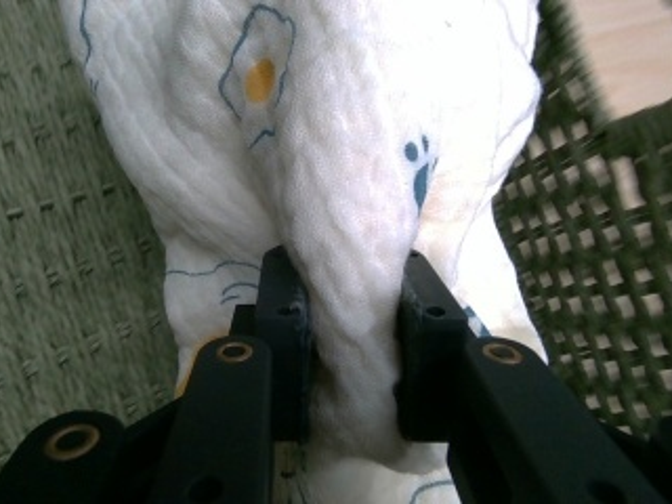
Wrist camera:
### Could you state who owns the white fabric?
The owner of the fabric cannot be determined from the photo.

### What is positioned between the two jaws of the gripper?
A fold of white patterned fabric is between the two jaws.

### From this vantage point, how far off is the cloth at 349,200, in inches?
around 3.1 inches

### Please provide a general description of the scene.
A black two-jawed gripper is holding a gathered fold of soft white fabric printed with blue outlines and small yellow and blue motifs. Beneath it is a green woven surface, part of which has an open mesh pattern. A pale surface is visible in the upper right corner.

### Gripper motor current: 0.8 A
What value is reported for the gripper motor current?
The reported gripper motor current is 0.8 A.

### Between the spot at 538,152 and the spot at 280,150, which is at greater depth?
the spot at 538,152

